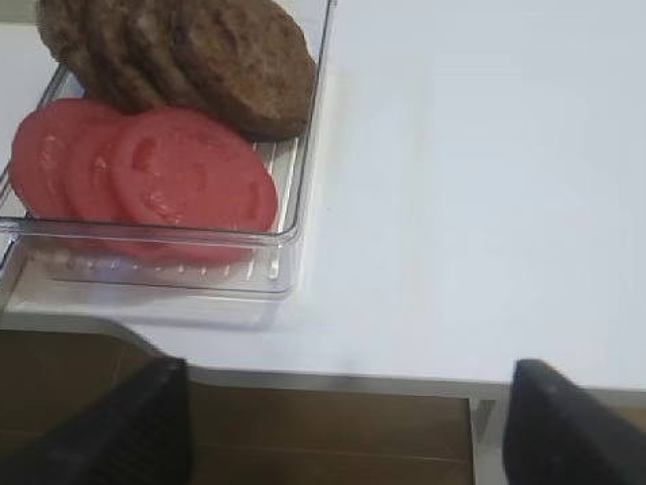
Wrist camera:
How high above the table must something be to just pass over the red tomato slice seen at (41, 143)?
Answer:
55 mm
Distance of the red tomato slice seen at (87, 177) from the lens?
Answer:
292 mm
